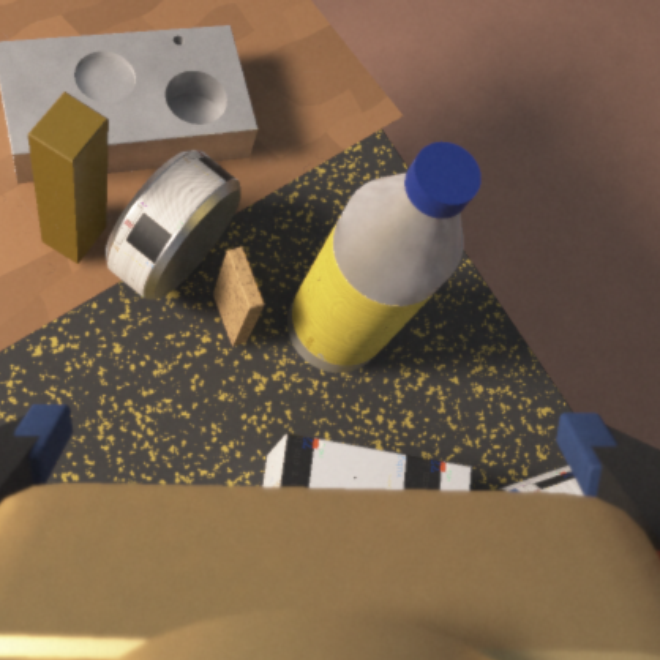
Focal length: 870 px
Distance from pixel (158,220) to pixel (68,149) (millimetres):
60 millimeters
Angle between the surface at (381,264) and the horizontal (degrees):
65 deg
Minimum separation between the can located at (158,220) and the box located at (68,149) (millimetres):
19 millimeters
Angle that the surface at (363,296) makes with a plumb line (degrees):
0 deg
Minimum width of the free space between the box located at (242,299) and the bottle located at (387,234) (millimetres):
28 millimeters
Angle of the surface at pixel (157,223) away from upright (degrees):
60 deg
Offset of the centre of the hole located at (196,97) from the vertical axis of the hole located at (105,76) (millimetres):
55 millimeters
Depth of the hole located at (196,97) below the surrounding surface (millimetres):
24 millimeters
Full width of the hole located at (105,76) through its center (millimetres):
36 millimeters
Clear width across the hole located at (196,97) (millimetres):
38 millimeters
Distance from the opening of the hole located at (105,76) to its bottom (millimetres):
5 millimeters
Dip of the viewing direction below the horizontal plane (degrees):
65 deg
